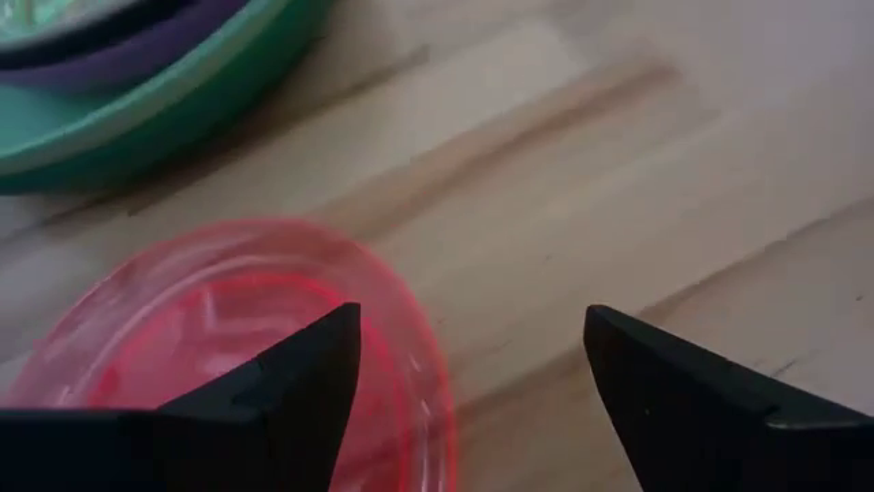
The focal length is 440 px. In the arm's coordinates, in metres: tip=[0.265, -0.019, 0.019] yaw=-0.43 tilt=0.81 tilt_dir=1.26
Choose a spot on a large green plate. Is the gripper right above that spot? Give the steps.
Large green plate: pixel (111, 163)
Spot straight below the gripper: (486, 363)
Error right in the image ~ -0.141 m
Error up in the image ~ 0.075 m
Image right, in the arm's axes = (cos(yaw), sin(yaw)) = (cos(-0.43), sin(-0.43)) = (0.909, -0.417)
Image up, in the arm's axes = (-sin(yaw), cos(yaw)) = (0.417, 0.909)
Move = error right * image right + error up * image up = -0.141 * (0.909, -0.417) + 0.075 * (0.417, 0.909) = (-0.097, 0.127) m
New position = tip + move = (0.265, -0.019) + (-0.097, 0.127) = (0.168, 0.108) m
Distance to move = sqrt((-0.097)**2 + 0.127**2) = 0.160 m
Lined up (within 0.02 m)? 0.160 >= 0.02, so no
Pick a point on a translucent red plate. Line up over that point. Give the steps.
Translucent red plate: pixel (235, 284)
Spot straight below the gripper: (486, 363)
Error right in the image ~ -0.096 m
Error up in the image ~ 0.033 m
Image right, in the arm's axes = (cos(yaw), sin(yaw)) = (cos(-0.43), sin(-0.43)) = (0.909, -0.417)
Image up, in the arm's axes = (-sin(yaw), cos(yaw)) = (0.417, 0.909)
Move = error right * image right + error up * image up = -0.096 * (0.909, -0.417) + 0.033 * (0.417, 0.909) = (-0.074, 0.070) m
New position = tip + move = (0.265, -0.019) + (-0.074, 0.070) = (0.191, 0.051) m
Distance to move = sqrt((-0.074)**2 + 0.070**2) = 0.102 m
Already lined up (within 0.02 m)? 0.102 >= 0.02, so no
